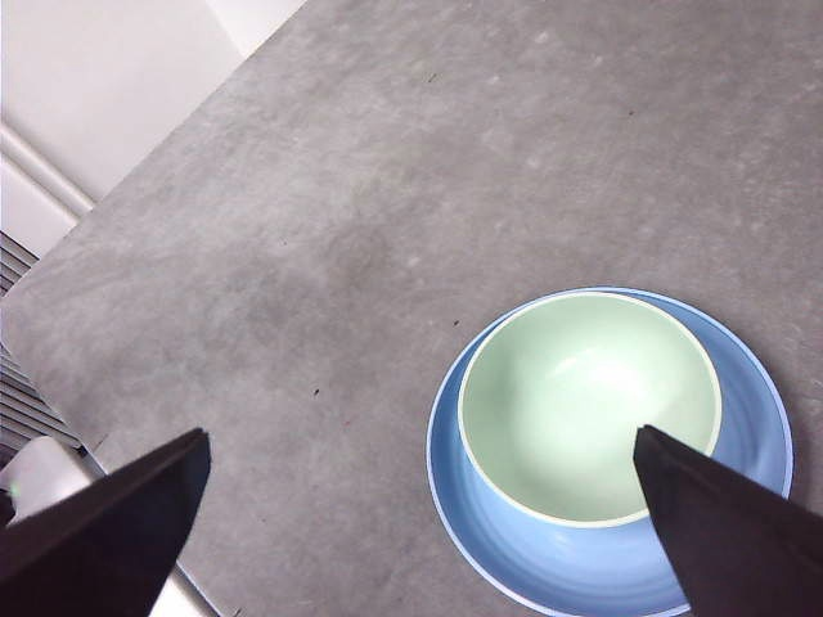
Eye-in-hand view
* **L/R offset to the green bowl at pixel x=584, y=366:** Right by 106 millimetres.
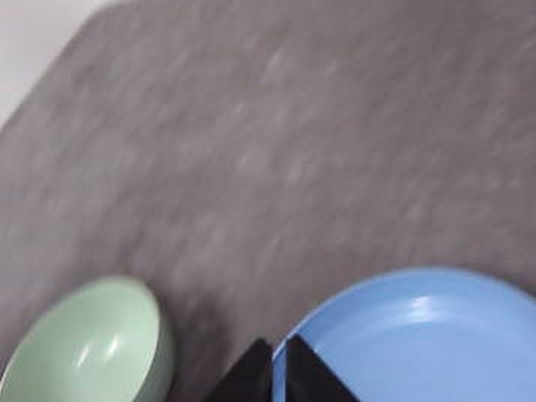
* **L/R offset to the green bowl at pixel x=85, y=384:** Left by 147 millimetres.
